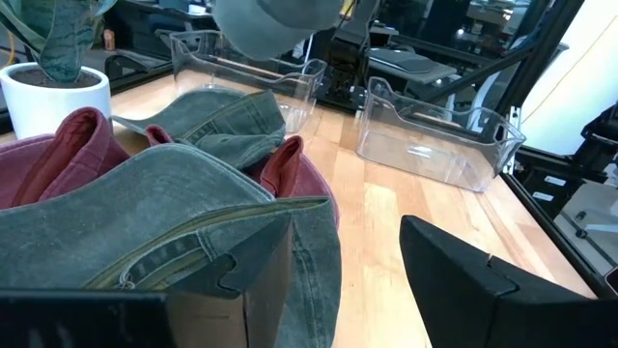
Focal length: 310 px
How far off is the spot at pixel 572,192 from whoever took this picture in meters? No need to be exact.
Looking through the camera, the spot at pixel 572,192 is about 0.74 m away.
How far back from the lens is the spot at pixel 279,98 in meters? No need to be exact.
From the viewpoint of this photo, the spot at pixel 279,98 is 0.49 m away.
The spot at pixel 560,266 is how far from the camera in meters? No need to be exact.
The spot at pixel 560,266 sits 0.39 m from the camera.
